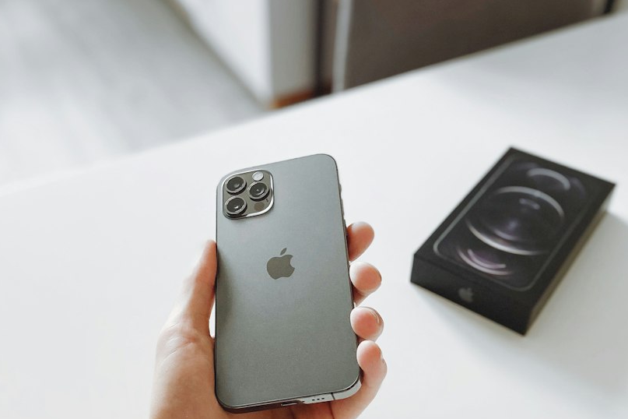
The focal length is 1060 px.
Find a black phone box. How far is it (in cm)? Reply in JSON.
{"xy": [512, 237], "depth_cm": 70.8}
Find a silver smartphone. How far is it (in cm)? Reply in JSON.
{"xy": [283, 287], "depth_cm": 64.4}
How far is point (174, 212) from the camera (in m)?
0.785
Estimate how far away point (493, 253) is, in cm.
69.8
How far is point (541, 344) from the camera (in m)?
0.679
